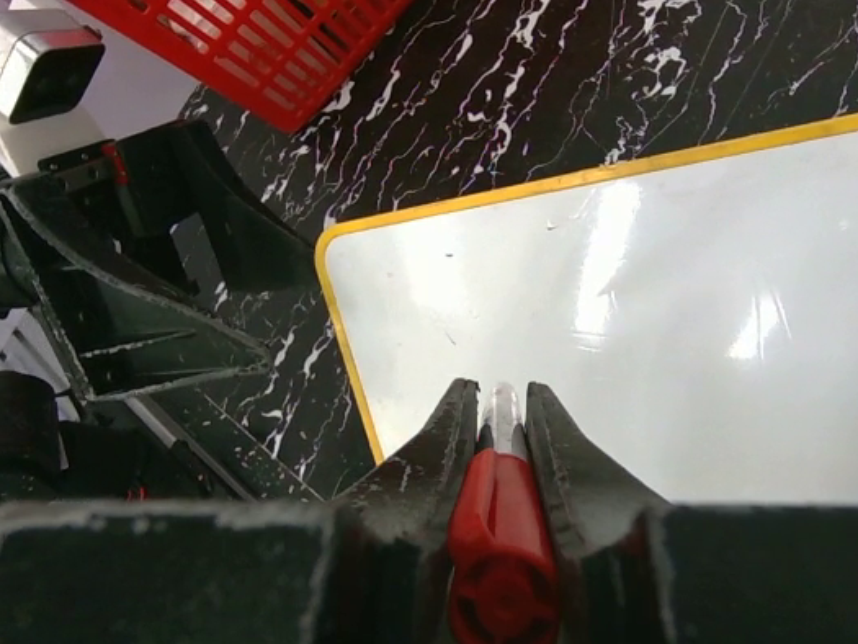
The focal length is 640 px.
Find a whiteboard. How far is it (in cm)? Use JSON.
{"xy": [780, 317], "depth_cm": 27.1}
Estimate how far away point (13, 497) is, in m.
0.44
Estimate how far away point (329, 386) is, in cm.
48.0
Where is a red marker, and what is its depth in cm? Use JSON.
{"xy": [504, 581], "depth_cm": 7.0}
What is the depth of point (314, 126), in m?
0.59
